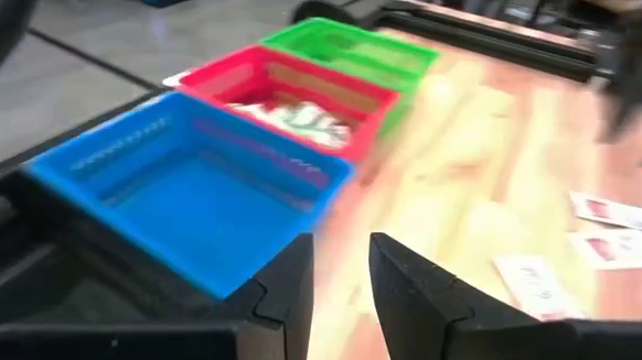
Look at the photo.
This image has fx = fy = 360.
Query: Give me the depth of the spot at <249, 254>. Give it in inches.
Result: 8.9 inches
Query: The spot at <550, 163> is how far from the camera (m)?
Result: 0.339 meters
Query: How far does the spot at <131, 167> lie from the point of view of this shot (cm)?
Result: 24.7 centimeters
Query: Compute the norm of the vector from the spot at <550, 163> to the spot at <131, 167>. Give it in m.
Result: 0.361 meters
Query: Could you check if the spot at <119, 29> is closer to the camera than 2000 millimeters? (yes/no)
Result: No
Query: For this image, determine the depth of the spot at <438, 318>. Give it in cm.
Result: 6.2 centimeters
